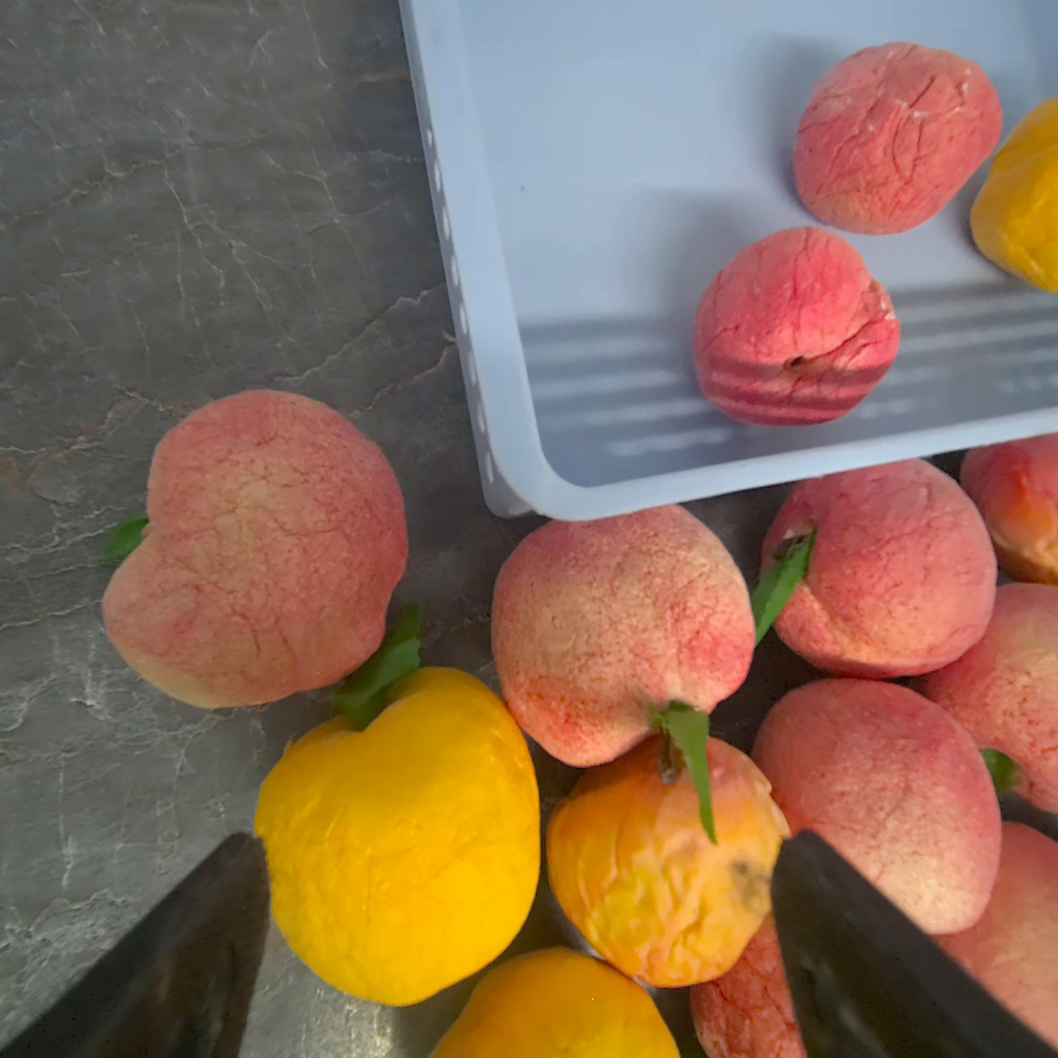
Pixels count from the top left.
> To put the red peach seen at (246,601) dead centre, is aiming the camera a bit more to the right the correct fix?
no
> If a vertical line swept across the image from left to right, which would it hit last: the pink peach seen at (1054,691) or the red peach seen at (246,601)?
the pink peach
